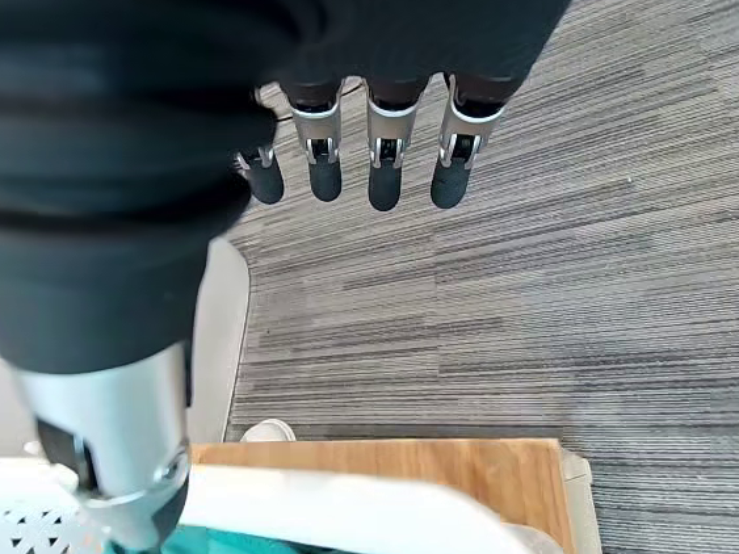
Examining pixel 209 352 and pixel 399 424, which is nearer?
pixel 399 424

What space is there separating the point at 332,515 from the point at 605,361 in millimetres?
546

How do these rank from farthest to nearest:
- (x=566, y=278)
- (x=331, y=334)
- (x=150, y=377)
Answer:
(x=331, y=334) → (x=566, y=278) → (x=150, y=377)

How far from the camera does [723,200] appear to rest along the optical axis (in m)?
0.58

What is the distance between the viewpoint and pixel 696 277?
555 millimetres

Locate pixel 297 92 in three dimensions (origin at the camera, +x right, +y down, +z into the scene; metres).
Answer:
(-0.023, -0.059, 0.134)

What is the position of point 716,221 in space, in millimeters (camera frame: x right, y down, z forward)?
(460, -73, 570)

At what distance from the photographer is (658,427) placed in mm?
511

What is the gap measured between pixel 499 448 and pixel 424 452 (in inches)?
1.57

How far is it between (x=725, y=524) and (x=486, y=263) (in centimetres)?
42.4

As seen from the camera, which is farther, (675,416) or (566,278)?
(566,278)

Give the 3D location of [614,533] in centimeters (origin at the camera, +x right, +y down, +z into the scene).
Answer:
(29.0, 30.4, 48.9)

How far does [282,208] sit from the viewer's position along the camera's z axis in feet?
3.11

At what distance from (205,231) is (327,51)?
0.04 m

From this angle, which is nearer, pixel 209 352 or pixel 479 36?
pixel 479 36

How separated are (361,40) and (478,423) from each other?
23.81 inches

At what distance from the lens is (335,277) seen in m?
0.81

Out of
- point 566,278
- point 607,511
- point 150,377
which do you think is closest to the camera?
point 150,377

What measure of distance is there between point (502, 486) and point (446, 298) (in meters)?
0.50

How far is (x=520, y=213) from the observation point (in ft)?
2.28

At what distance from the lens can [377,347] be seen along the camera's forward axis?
713mm

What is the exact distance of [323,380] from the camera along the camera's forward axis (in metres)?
0.74

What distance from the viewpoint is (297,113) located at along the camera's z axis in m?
0.15
